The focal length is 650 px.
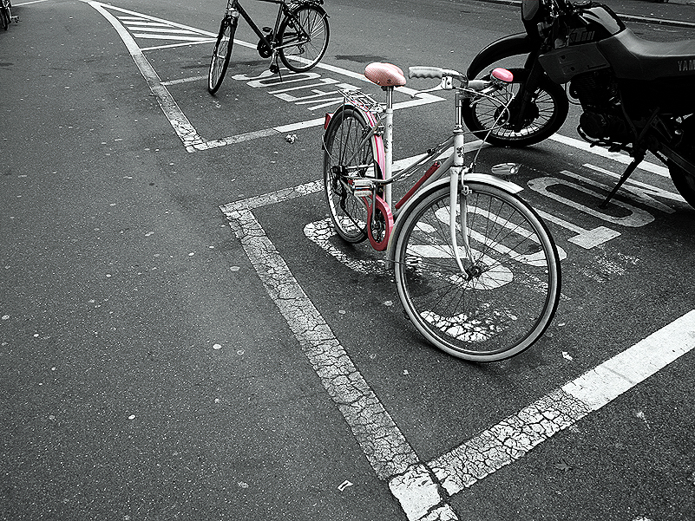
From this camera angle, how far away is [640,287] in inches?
157

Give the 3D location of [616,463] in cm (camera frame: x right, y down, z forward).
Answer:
(114, 86, 276)

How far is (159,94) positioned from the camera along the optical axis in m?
8.61

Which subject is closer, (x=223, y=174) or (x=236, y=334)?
(x=236, y=334)

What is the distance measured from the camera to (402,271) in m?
3.58

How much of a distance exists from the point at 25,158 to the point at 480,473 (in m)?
5.63

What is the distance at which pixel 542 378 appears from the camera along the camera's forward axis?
3.28 metres

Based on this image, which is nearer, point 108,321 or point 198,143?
point 108,321

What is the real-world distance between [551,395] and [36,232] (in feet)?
12.8

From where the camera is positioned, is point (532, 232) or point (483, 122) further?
point (483, 122)

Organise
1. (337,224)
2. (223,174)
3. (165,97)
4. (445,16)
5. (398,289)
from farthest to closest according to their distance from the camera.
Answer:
(445,16), (165,97), (223,174), (337,224), (398,289)

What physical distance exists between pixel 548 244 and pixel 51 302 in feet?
9.72

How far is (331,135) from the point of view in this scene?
15.1 feet

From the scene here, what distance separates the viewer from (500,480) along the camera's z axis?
269 cm

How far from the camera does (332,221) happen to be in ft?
15.7

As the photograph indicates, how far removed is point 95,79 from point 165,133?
3.34 meters

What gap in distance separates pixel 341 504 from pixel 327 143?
2.74 meters

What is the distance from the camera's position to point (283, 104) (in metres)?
8.03

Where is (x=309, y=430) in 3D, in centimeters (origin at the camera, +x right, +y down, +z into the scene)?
(-18, 79, 299)

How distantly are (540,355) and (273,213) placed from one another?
2.49m

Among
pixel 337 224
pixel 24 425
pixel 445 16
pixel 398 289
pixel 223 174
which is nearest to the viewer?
pixel 24 425

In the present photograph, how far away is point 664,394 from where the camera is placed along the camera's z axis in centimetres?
313

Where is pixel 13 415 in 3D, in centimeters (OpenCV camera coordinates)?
(-161, 75, 309)
